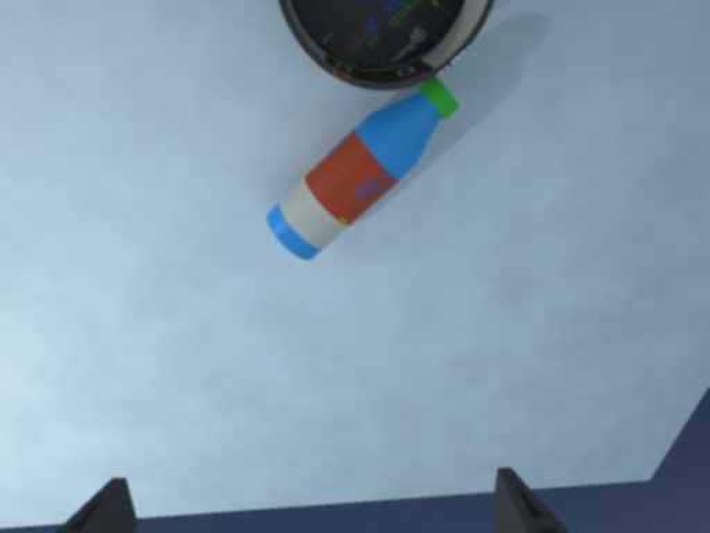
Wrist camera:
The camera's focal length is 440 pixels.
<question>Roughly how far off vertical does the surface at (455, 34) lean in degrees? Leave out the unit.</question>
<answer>2</answer>
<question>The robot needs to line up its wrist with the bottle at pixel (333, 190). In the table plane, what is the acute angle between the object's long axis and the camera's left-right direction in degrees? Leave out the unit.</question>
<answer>43</answer>
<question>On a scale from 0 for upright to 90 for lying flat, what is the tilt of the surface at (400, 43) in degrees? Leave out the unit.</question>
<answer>90</answer>
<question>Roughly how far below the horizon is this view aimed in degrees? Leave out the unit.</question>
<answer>58</answer>
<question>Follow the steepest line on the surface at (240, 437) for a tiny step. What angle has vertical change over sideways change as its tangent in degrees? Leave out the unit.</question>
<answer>0</answer>
